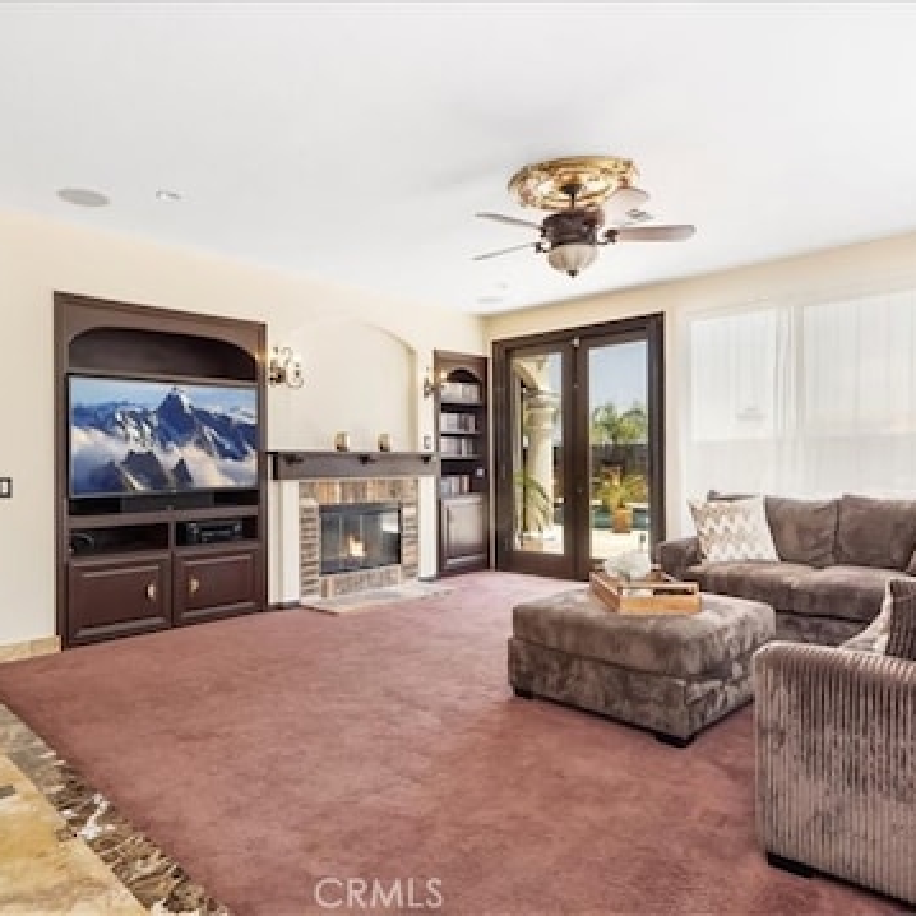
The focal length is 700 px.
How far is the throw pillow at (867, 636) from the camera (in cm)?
233.1
